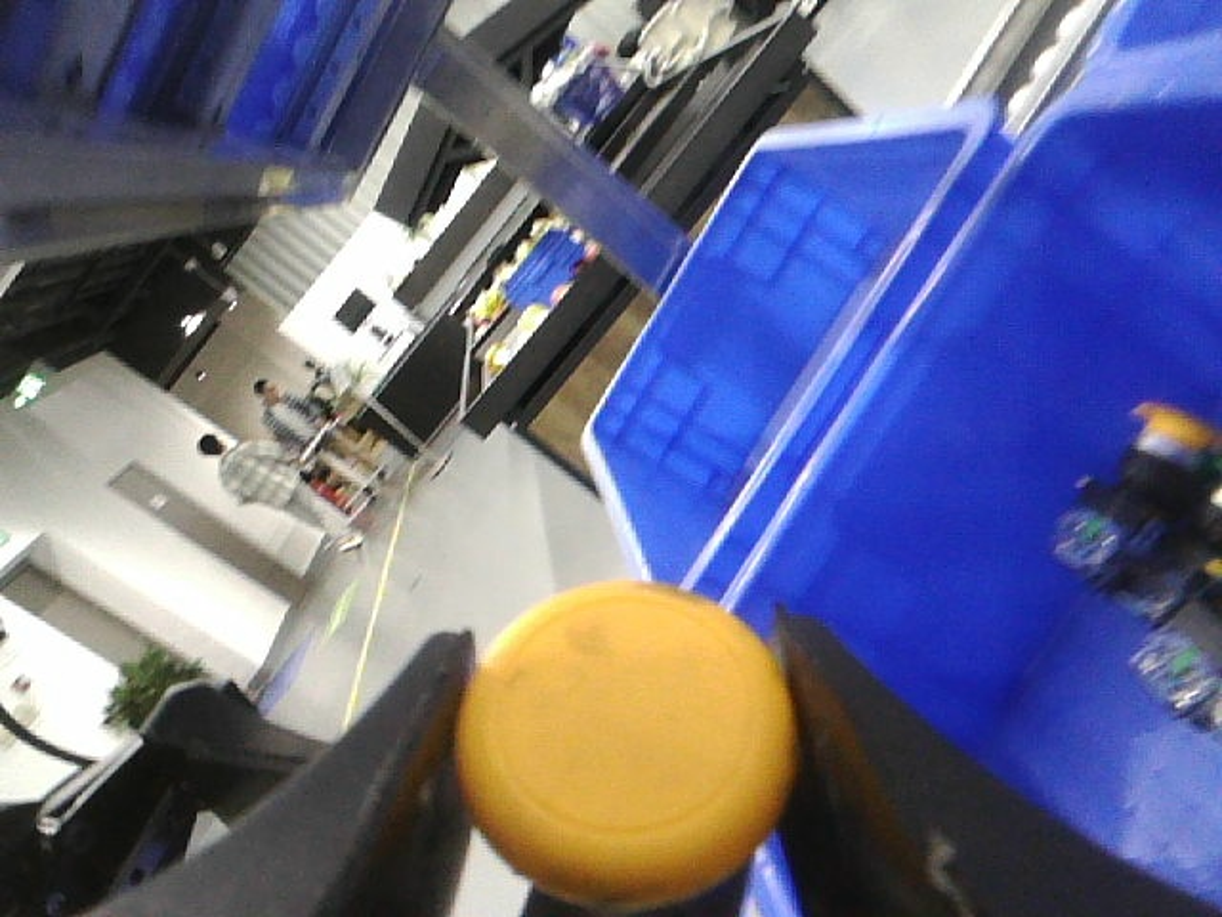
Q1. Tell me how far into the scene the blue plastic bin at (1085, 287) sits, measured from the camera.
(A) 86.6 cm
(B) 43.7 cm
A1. B

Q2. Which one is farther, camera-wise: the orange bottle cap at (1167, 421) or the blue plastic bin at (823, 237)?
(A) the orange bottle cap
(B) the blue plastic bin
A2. B

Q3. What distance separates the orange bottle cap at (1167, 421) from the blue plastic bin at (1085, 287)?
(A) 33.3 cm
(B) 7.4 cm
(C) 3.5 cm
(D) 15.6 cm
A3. B

